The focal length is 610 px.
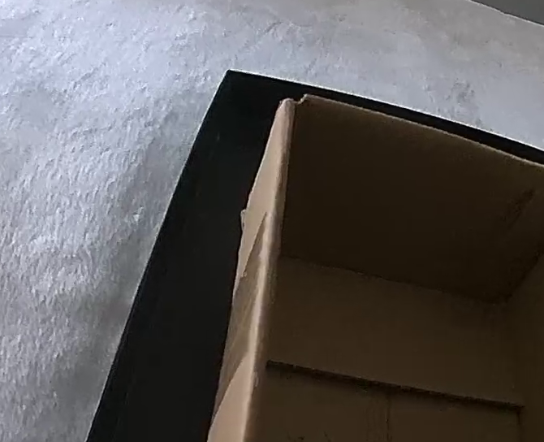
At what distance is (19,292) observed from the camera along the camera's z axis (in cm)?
27.6

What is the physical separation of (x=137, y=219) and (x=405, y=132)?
0.503 ft

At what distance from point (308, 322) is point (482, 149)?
0.107m

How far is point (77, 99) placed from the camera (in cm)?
40.8

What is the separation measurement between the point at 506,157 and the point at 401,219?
0.056 metres

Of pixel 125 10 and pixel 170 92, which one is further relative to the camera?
pixel 125 10

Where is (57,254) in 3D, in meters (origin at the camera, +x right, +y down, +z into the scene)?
(-0.109, 0.015, 0.296)

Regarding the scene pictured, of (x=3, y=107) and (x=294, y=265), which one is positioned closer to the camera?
(x=294, y=265)

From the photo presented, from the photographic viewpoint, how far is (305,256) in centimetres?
28.9

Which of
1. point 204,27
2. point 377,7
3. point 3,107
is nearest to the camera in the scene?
point 3,107

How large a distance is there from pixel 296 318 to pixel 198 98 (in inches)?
8.56

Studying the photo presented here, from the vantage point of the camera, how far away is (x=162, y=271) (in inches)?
11.27

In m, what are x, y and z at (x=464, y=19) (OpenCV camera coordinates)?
(0.223, -0.240, 0.658)

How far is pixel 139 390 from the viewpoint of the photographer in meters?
0.245

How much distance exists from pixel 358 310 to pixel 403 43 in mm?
387

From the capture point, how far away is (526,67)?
0.594m

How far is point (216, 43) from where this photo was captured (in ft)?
1.671

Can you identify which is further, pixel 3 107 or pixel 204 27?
pixel 204 27

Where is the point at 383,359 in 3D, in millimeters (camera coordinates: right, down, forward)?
(50, 60, 260)

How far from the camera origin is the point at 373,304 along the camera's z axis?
28.0 centimetres

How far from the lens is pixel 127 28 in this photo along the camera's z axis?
0.508 meters

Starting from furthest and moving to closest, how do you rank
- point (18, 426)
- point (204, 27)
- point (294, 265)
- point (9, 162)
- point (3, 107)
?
point (204, 27)
point (3, 107)
point (9, 162)
point (294, 265)
point (18, 426)

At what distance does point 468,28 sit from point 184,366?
0.542 meters
